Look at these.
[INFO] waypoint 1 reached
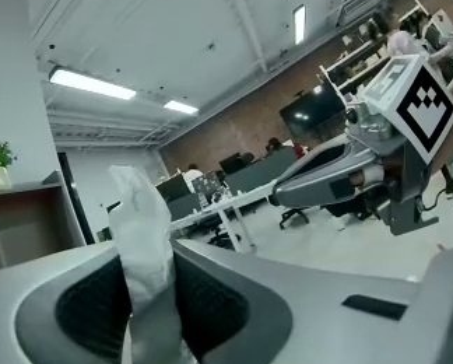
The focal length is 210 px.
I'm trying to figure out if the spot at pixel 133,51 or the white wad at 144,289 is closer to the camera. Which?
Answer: the white wad at 144,289
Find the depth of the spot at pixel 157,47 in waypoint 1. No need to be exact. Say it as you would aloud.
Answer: two hundred thirty centimetres
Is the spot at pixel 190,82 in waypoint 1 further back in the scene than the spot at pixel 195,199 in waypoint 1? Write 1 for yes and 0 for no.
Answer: 1
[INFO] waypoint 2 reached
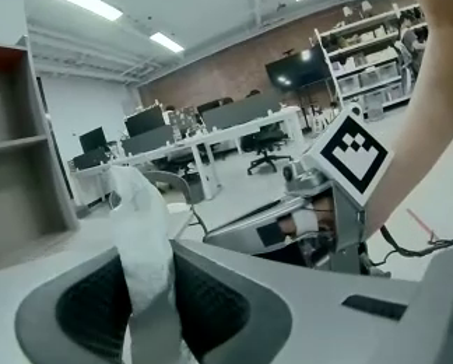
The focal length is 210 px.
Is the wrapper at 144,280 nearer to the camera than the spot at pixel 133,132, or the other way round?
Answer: the wrapper at 144,280
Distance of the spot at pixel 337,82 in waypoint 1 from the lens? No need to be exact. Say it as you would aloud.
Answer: four hundred twenty-four centimetres
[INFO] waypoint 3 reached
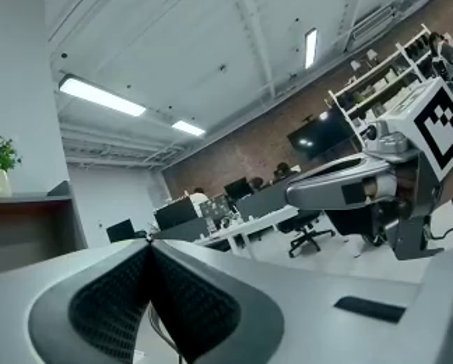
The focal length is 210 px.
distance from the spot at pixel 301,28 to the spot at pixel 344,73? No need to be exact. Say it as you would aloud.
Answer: two hundred seven centimetres
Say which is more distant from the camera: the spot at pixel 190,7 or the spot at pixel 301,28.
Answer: the spot at pixel 301,28
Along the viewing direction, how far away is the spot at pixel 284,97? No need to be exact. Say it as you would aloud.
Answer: four hundred eighty-one centimetres
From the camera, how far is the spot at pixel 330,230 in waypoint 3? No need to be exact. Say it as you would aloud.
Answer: three hundred two centimetres
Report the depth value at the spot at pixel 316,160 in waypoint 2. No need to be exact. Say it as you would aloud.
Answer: twenty centimetres
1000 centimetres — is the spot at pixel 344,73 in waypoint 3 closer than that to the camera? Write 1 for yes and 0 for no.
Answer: 1
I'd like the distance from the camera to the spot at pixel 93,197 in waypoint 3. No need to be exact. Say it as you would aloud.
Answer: three hundred forty-eight centimetres
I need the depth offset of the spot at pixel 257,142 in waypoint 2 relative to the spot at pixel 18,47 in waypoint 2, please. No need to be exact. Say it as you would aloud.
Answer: two hundred sixty-three centimetres
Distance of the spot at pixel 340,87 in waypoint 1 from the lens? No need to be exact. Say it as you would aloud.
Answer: four hundred seventeen centimetres
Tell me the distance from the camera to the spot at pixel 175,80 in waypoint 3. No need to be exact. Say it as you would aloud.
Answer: two hundred seventy-eight centimetres
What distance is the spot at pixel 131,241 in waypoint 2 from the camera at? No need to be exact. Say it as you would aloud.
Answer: nine centimetres
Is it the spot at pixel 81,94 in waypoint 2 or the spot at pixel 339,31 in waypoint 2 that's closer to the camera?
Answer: the spot at pixel 81,94 in waypoint 2
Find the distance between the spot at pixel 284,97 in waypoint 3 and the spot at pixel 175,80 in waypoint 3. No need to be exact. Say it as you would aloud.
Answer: two hundred ninety-six centimetres
